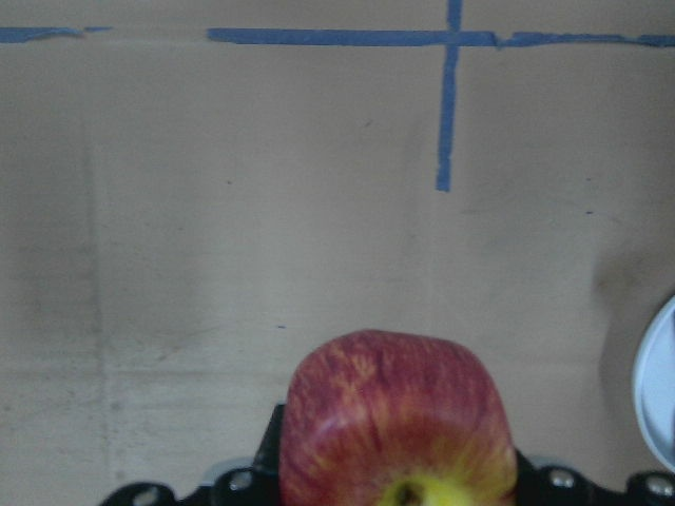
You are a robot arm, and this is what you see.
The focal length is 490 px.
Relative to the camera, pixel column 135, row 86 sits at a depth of 33.0 centimeters.
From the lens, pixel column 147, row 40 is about 32.5 centimeters away.
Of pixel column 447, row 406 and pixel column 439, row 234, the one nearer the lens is pixel column 447, row 406.
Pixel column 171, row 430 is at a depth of 37.7 centimeters.
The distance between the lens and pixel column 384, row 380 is 10.9 centimeters.
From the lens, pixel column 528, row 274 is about 36.2 centimeters away.
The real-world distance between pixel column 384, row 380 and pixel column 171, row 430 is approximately 32.0 centimeters.
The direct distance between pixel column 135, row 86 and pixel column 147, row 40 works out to 3.1 centimeters.
